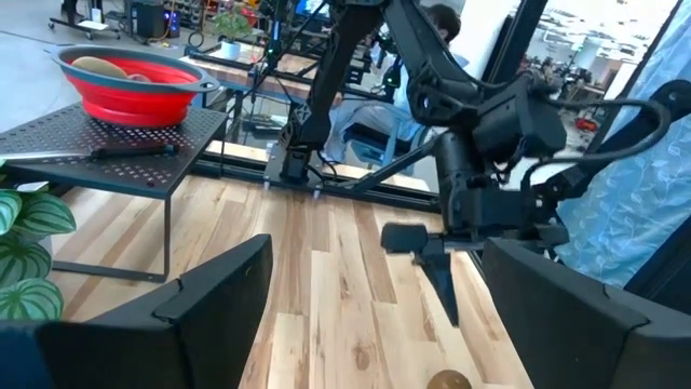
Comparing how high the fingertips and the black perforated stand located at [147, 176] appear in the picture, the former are lower.
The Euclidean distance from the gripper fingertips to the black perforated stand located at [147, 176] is 39.5 centimetres.
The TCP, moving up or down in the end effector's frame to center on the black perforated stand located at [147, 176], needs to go 6.3 centimetres down.
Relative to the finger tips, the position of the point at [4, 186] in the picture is higher.
